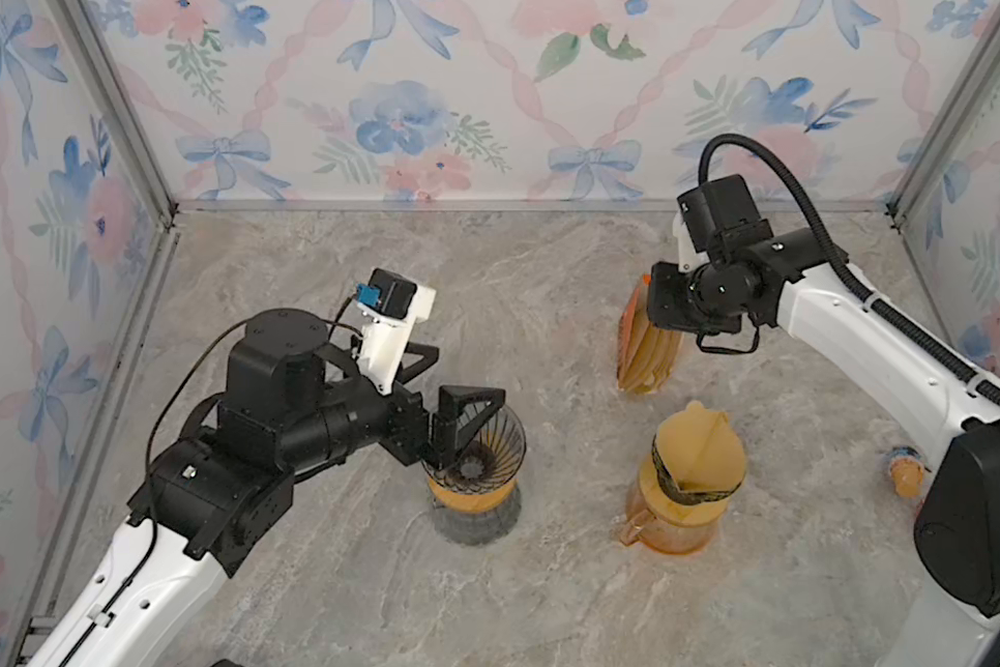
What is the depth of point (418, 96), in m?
1.138
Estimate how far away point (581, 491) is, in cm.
93.8
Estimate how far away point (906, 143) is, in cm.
120.3
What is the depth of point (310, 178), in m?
1.247
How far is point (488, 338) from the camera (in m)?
1.085
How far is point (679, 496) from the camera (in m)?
0.832
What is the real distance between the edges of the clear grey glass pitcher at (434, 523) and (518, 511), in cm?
9.6
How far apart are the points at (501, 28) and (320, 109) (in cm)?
29.7
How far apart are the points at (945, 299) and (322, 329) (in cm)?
105.1
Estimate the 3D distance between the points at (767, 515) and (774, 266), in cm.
42.1
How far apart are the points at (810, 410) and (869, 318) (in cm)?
47.8
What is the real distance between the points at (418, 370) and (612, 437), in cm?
36.6
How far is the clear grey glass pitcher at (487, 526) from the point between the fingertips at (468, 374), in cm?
25.1
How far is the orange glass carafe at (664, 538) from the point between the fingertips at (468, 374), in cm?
36.4
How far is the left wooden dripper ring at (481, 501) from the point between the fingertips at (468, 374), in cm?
18.9
